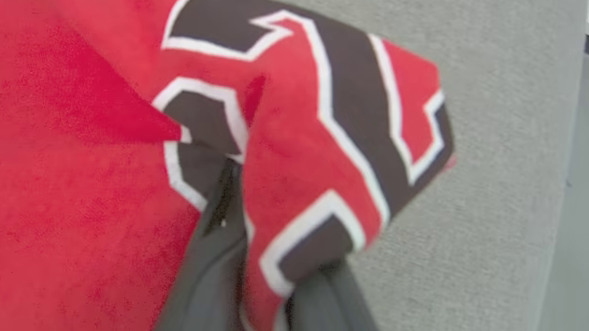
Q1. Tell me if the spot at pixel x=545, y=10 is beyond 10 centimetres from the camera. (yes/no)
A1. Yes

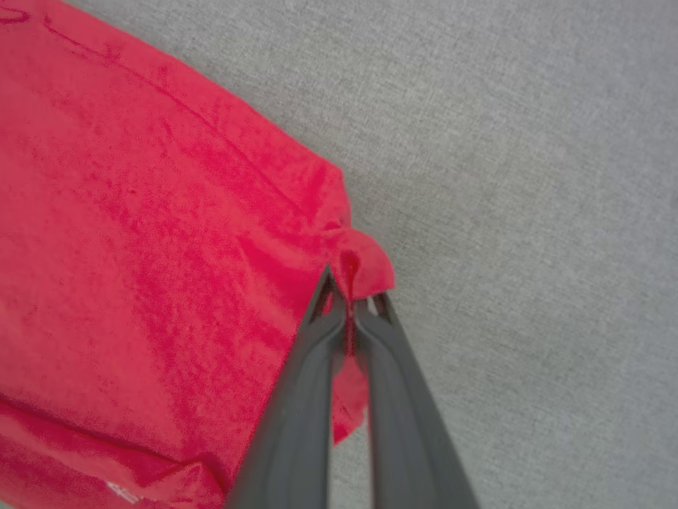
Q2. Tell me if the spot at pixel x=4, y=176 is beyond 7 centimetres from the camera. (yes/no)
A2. Yes

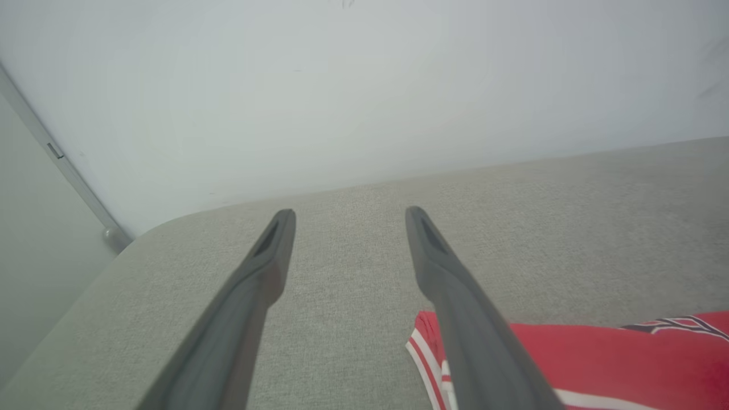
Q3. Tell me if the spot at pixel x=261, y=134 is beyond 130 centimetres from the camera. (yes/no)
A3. No

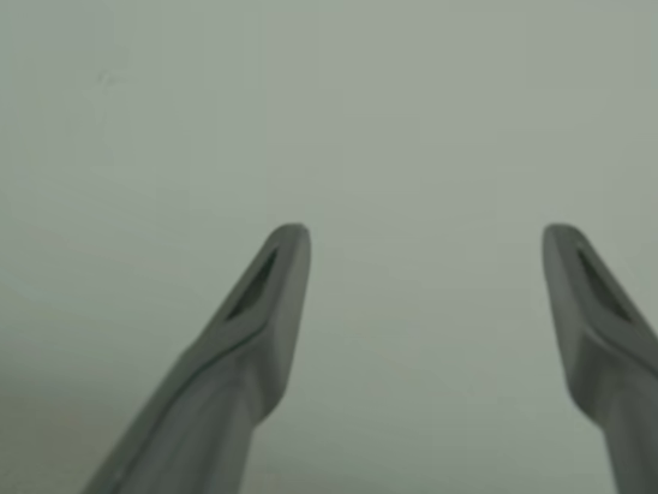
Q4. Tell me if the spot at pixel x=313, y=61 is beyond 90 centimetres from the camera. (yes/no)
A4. No

